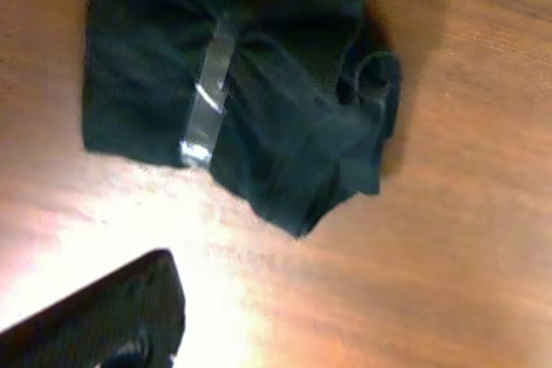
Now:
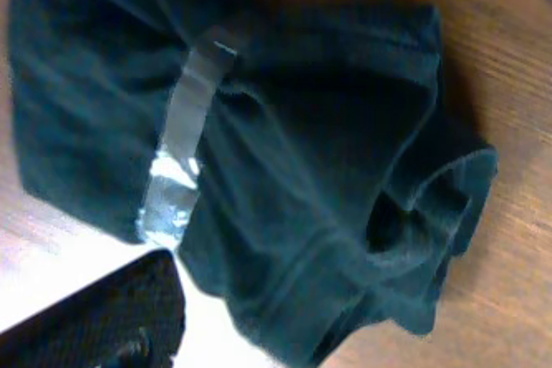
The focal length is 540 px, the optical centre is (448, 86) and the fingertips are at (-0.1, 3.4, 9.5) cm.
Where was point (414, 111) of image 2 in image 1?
[351, 29]
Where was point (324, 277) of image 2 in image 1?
[308, 156]
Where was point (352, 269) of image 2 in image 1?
[326, 145]
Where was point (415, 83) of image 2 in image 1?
[350, 16]
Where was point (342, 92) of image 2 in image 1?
[311, 26]
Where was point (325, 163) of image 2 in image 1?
[308, 61]
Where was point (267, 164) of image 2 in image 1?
[270, 79]
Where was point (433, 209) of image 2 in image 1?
[368, 89]
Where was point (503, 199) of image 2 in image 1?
[409, 99]
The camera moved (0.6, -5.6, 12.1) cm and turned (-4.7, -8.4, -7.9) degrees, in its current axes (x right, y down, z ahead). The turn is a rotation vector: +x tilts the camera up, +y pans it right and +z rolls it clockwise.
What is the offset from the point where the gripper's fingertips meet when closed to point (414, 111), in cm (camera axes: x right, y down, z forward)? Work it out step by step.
In image 1: (351, 29)
Lens distortion: small
With the camera's turn undone = (351, 29) rotated by (4.7, 8.4, 7.9) degrees = (442, -22)
Parallax in y = -22 - 111 = -133 px
Pixels from centre = -22 - 86 = -108 px
Depth = (focal length * move down - pixels from centre * move ahead) / parallax = (540 * (-5.6) - (-108) * 12.1) / (-133) = (-3024 - (-1306.8)) / (-133) = -1717.2 / (-133) = 12.9 cm
Right of the camera = (x - centre x) * depth / focal length = (414 - 448) * 12.9 / 540 = -0.8 cm
Down from the camera = (y - centre y) * depth / focal length = (111 - 86) * 12.9 / 540 = 0.6 cm
From the fingertips = (right, down, depth) - fingertips = (-0.8, 0.6, 12.9) - (-0.1, 3.4, 9.5) = (-0.7, -2.8, 3.4) cm
If I closed now, would that point be between the fingertips? no
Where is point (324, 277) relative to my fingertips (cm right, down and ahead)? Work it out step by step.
In image 1: (308, 156)
Lens distortion: small
With the camera's turn undone = (308, 156) rotated by (4.7, 8.4, 7.9) degrees = (385, 96)
Parallax in y = 96 - 277 = -181 px
Pixels from centre = 96 - 86 = 10 px
Depth = (focal length * move down - pixels from centre * move ahead) / parallax = (540 * (-5.6) - 10 * 12.1) / (-181) = (-3024 - 121) / (-181) = -3145 / (-181) = 17.4 cm
Right of the camera = (x - centre x) * depth / focal length = (324 - 448) * 17.4 / 540 = -4.0 cm
Down from the camera = (y - centre y) * depth / focal length = (277 - 86) * 17.4 / 540 = 6.2 cm
From the fingertips = (right, down, depth) - fingertips = (-4.0, 6.2, 17.4) - (-0.1, 3.4, 9.5) = (-3.9, 2.8, 7.9) cm
If I closed now, would that point be between the fingertips? no
